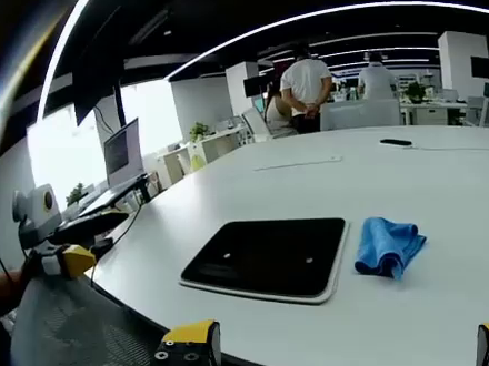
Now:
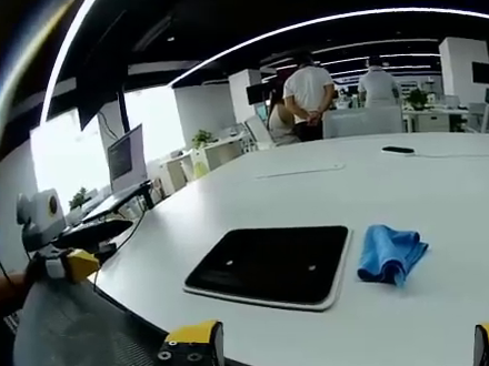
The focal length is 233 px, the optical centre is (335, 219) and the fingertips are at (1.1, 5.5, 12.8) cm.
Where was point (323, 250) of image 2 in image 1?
[320, 242]
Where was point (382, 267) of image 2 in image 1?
[380, 260]
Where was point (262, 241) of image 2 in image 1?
[259, 233]
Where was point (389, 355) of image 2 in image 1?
[386, 350]
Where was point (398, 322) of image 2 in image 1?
[395, 316]
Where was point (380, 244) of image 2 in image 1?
[378, 237]
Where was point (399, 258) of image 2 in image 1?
[397, 251]
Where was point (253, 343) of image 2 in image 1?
[250, 336]
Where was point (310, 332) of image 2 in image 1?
[307, 325]
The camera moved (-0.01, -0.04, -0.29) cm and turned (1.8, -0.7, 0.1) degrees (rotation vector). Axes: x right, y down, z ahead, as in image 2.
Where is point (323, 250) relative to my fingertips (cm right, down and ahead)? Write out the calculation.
In image 1: (320, 242)
Lens distortion: small
With the camera's turn undone = (320, 242) rotated by (-1.8, 0.7, -0.1) degrees = (323, 249)
Parallax in y = 249 - 250 = -1 px, too small to triangulate
Estimated depth ≈ 31.1 cm
Right of the camera = (x - centre x) · depth / focal length = (323 - 335) · 31.1 / 233 = -1.6 cm
Down from the camera = (y - centre y) · depth / focal length = (250 - 219) · 31.1 / 233 = 4.1 cm
Offset = (right, down, depth) - fingertips = (-1.6, 4.1, 31.1) - (1.1, 5.5, 12.8) = (-2.7, -1.4, 18.3) cm
Between the fingers? no
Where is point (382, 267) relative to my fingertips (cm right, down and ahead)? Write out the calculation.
In image 1: (380, 260)
Lens distortion: small
With the camera's turn undone = (380, 260) rotated by (-1.8, 0.7, -0.1) degrees = (383, 268)
Parallax in x = 383 - 382 = 1 px, too small to triangulate
Estimated depth ≈ 23.5 cm
Right of the camera ≈ 5.0 cm
Down from the camera ≈ 5.1 cm
Offset = (right, down, depth) - fingertips = (5.0, 5.1, 23.5) - (1.1, 5.5, 12.8) = (3.9, -0.4, 10.7) cm
Between the fingers? no
